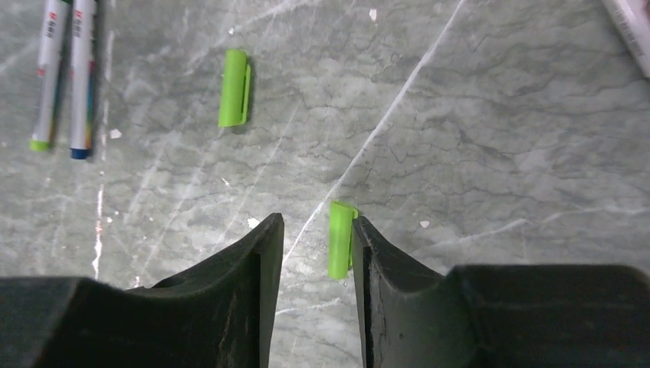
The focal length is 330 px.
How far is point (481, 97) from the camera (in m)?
0.157
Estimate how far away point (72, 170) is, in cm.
23.2
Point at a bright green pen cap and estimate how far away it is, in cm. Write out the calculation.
Pixel: (235, 84)
Opposite edges: (232, 126), (238, 49)
Size in pixels = sqrt((238 - 232)**2 + (126 - 49)**2) = 77 px
True size ~ 4.1 cm
Depth = focal length * true size / size in pixels = 330 * 4.1 / 77 = 17.6 cm
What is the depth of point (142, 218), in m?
0.221
